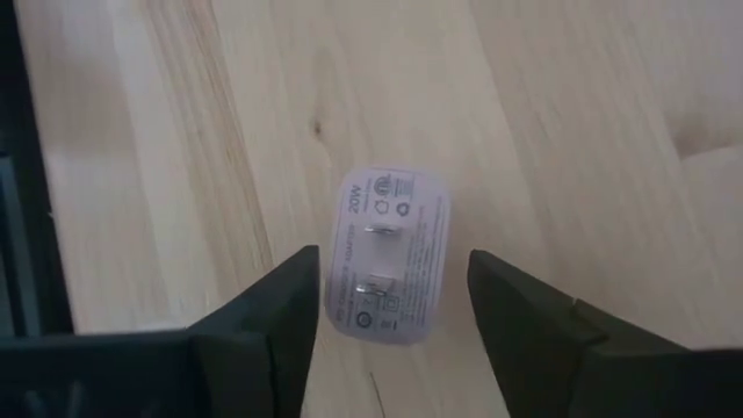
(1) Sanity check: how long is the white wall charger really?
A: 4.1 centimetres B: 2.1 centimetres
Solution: A
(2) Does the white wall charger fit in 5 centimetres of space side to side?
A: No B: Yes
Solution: B
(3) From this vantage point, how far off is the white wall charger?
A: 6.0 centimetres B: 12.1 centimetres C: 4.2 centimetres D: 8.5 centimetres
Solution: D
